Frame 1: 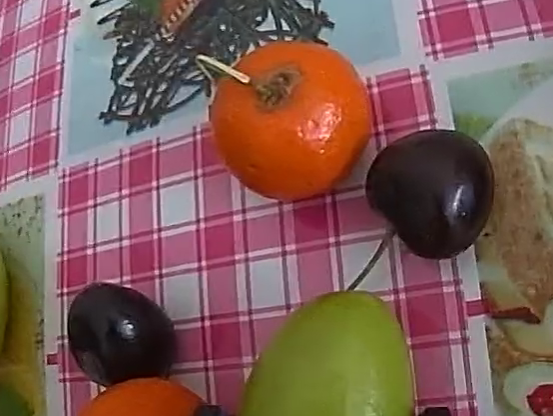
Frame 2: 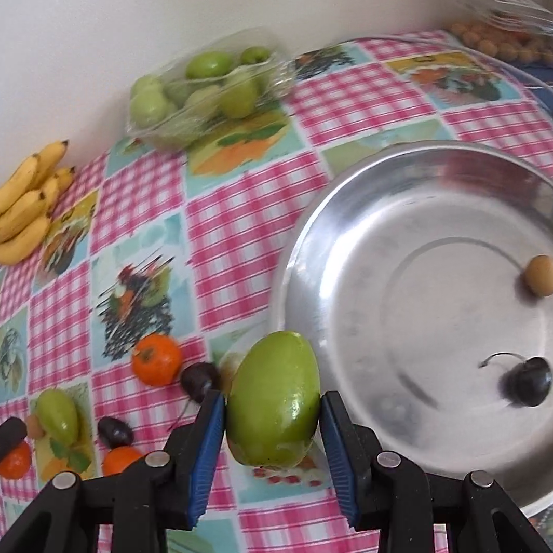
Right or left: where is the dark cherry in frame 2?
Right
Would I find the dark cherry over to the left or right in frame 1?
Right
